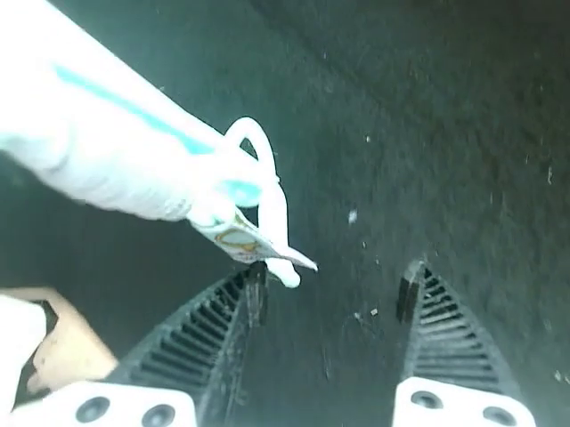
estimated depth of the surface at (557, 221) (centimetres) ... 21
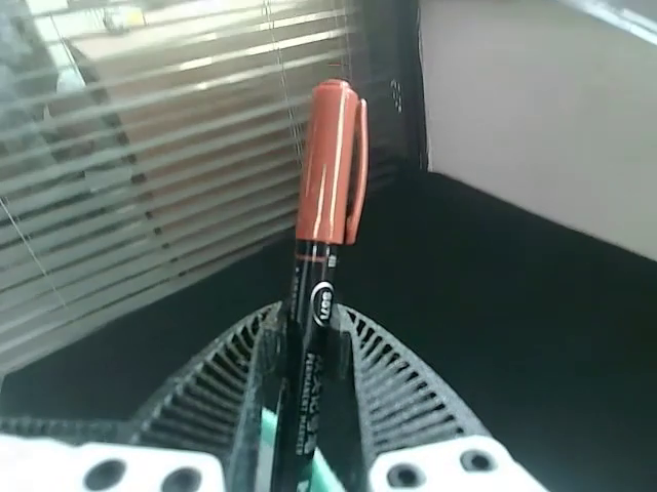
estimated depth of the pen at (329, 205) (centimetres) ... 13
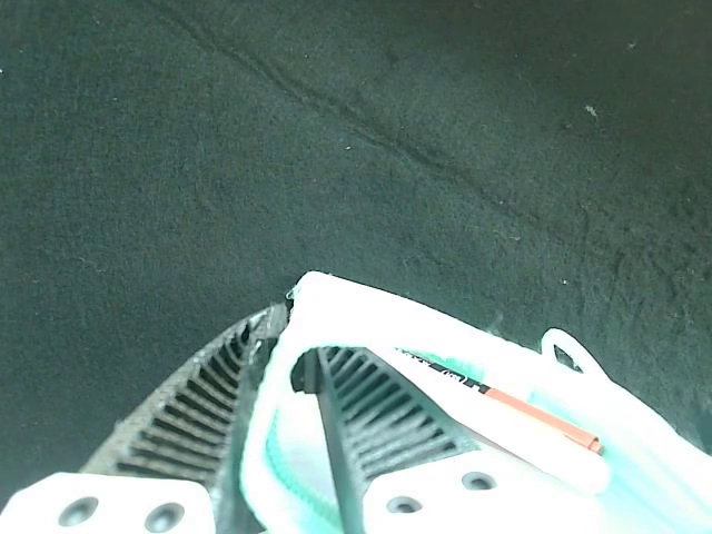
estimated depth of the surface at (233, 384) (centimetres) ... 10
